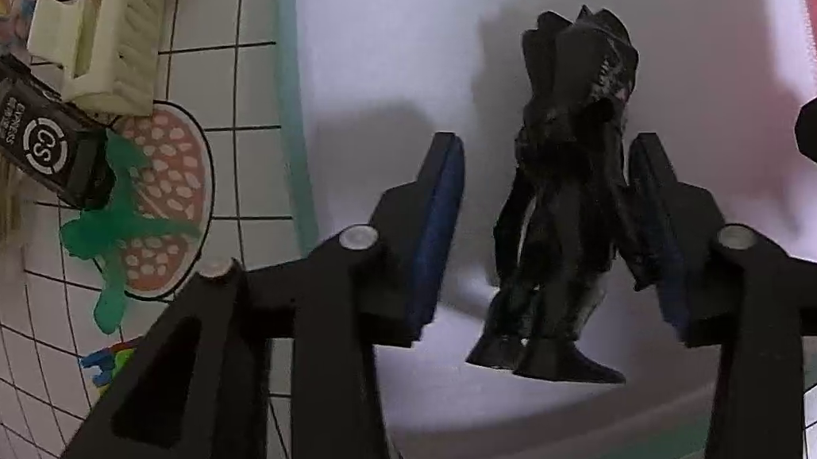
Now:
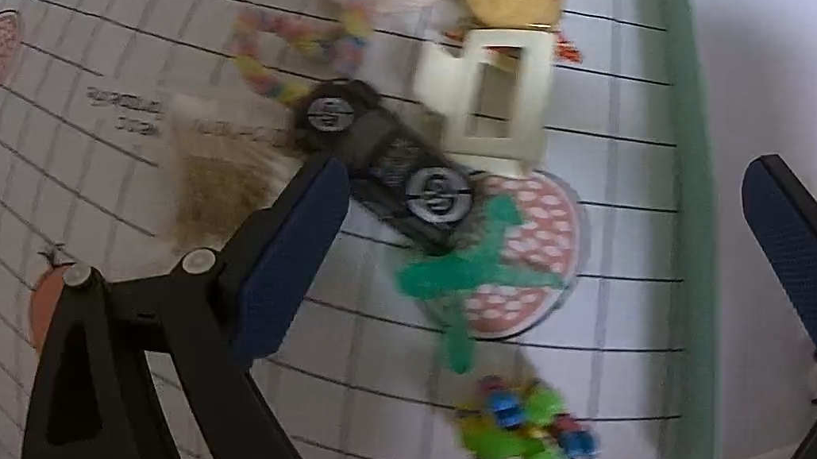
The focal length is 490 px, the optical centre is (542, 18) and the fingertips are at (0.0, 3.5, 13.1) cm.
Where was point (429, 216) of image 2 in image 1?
[43, 169]
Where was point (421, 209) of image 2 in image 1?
[36, 162]
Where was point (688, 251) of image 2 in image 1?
[291, 178]
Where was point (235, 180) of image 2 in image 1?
out of view
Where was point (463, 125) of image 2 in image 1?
[72, 70]
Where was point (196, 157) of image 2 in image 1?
out of view
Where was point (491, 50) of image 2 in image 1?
out of view
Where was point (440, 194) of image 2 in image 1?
[44, 144]
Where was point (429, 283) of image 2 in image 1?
[81, 242]
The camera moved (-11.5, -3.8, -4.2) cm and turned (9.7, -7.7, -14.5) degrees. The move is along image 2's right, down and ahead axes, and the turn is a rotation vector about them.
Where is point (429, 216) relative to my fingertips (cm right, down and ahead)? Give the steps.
In image 1: (43, 169)
Lens distortion: too large to triangulate
Depth ~ 14.0 cm
Right of the camera ~ -3.5 cm
Down from the camera ~ 6.1 cm
From the fingertips = (right, down, depth) - fingertips = (-3.5, 6.1, 14.0) - (0.0, 3.5, 13.1) = (-3.5, 2.6, 0.9) cm
If I closed now, would that point be between the fingertips? no
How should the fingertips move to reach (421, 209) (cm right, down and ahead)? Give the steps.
In image 1: (36, 162)
Lens distortion: too large to triangulate
Depth ~ 14.0 cm
Right of the camera ~ -3.7 cm
Down from the camera ~ 5.9 cm
From the fingertips = (right, down, depth) - fingertips = (-3.7, 5.9, 14.0) - (0.0, 3.5, 13.1) = (-3.7, 2.4, 0.9) cm
If I closed now, would that point be between the fingertips? no
